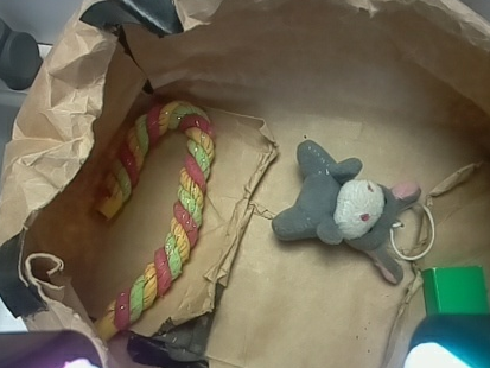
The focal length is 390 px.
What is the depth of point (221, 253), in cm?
23.6
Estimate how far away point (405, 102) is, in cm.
23.6
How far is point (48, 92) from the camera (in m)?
0.16
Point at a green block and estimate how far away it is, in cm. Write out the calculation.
Position in the image: (452, 289)
Edge pixels: (424, 291), (486, 289)
Span in the image = √((486 - 424)² + (291 - 289)²) = 62 px
Physical span ≈ 3.2 cm
Distance = focal length · physical span / span in the image = 390 · 3.2 / 62 = 20.1 cm
